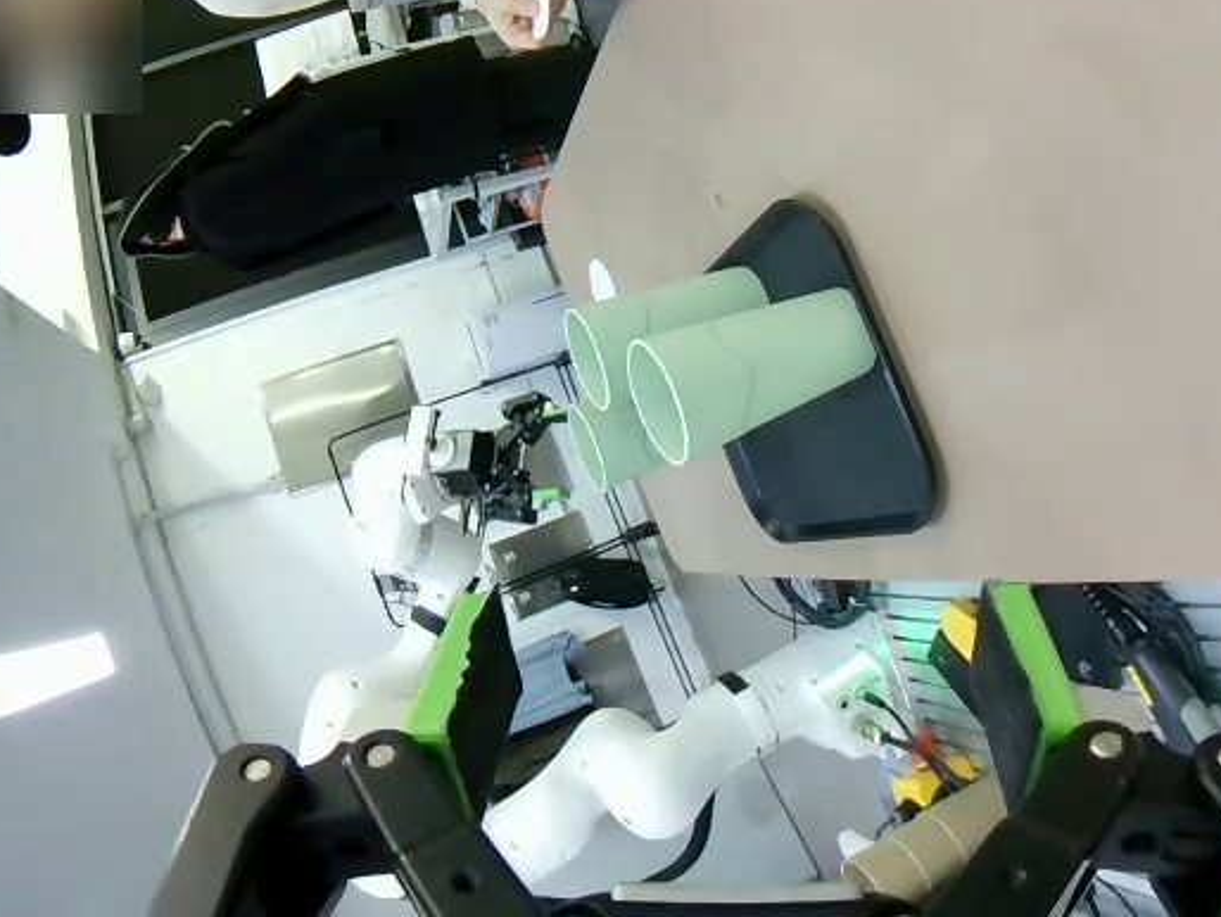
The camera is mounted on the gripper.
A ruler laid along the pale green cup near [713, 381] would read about 0.166 m.
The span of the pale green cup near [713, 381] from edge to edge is 0.071 m.
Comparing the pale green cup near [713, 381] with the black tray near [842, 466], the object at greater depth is the black tray.
